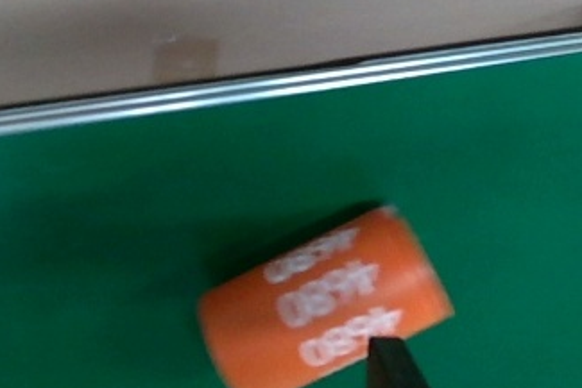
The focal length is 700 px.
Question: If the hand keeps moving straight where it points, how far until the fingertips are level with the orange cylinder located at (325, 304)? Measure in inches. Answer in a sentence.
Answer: Moving straight along its axis, the tool tip reaches the level of the orange cylinder located at (325, 304) after 2.6 inches.

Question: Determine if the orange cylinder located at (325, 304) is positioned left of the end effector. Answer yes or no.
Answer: No

